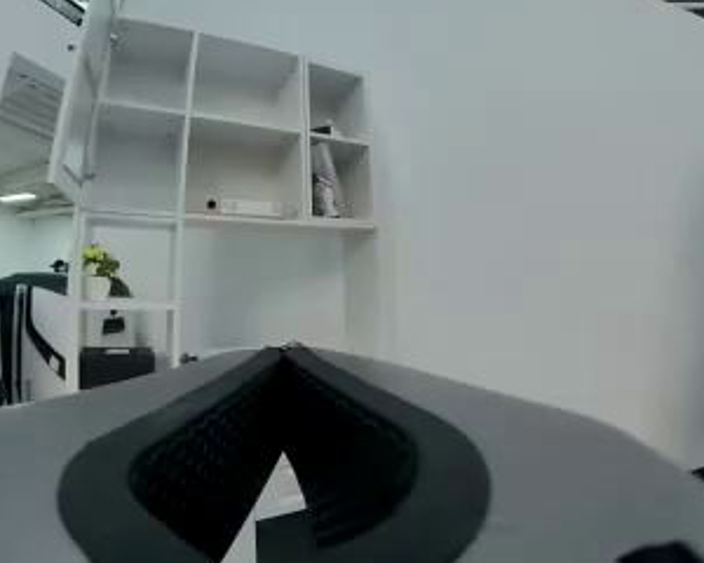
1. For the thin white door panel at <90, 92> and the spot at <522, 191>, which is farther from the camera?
spot at <522, 191>
